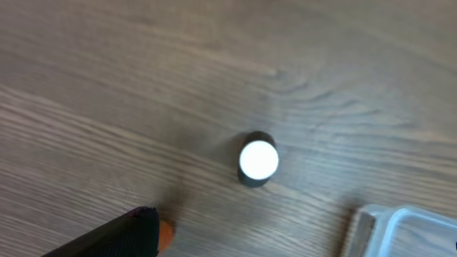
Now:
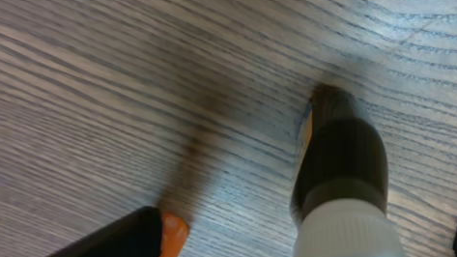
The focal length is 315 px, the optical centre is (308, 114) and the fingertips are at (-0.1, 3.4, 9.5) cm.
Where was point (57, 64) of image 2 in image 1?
[108, 134]
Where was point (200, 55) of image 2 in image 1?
[188, 125]
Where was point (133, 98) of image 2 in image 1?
[149, 149]
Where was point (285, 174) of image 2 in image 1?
[232, 186]
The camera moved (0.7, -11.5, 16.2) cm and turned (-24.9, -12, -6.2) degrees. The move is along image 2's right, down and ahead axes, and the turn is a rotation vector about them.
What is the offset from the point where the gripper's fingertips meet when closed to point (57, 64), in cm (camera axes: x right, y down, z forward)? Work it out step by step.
Same point in image 1: (108, 134)
Lens distortion: small
Without the rotation = (108, 134) rotated by (24.9, 12, 6.2) degrees = (186, -22)
Disparity in x = 186 - 57 = 129 px
Pixels from centre = 186 - 308 = -122 px
Depth = (focal length * move right - pixels from centre * move ahead) / disparity = (315 * 0.7 - (-122) * 16.2) / 129 = (220.5 - (-1976.4)) / 129 = 2196.9 / 129 = 17.0 cm
Right of the camera ~ -13.7 cm
Down from the camera ~ -2.7 cm
Offset = (right, down, depth) - fingertips = (-13.7, -2.7, 17.0) - (-0.1, 3.4, 9.5) = (-13.6, -6.1, 7.5) cm
Between the fingers? no
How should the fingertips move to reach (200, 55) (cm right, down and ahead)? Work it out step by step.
Same point in image 1: (188, 125)
Lens distortion: small
Without the rotation = (188, 125) rotated by (24.9, 12, 6.2) degrees = (260, -26)
Disparity in y = -26 - 55 = -81 px
Pixels from centre = -26 - 114 = -140 px
Depth = (focal length * move down - pixels from centre * move ahead) / disparity = (315 * (-11.5) - (-140) * 16.2) / (-81) = (-3622.5 - (-2268)) / (-81) = -1354.5 / (-81) = 16.7 cm
Right of the camera = (x - centre x) * depth / focal length = (200 - 308) * 16.7 / 315 = -5.7 cm
Down from the camera = (y - centre y) * depth / focal length = (55 - 114) * 16.7 / 315 = -3.1 cm
Offset = (right, down, depth) - fingertips = (-5.7, -3.1, 16.7) - (-0.1, 3.4, 9.5) = (-5.6, -6.5, 7.2) cm
Between the fingers? no
